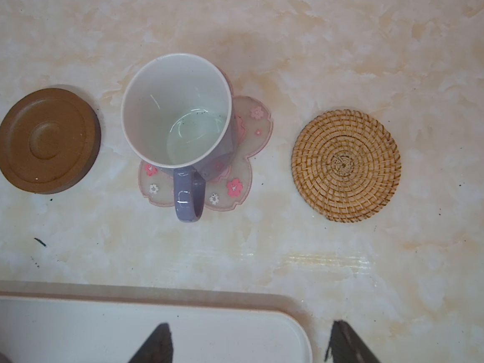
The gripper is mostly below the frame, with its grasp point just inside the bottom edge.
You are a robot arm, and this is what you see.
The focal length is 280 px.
The left-right offset of the lavender mug at 178,112 with respect to the end effector is 7.5 cm to the left.
From the end effector fingertips to the coiled rattan coaster at 346,164 it is 22.7 cm.
From the fingertips, the distance to the translucent pink flower coaster at 256,129 comes to 23.1 cm.
Along where the gripper points, the separation between its tips and the lavender mug at 178,112 is 22.8 cm.
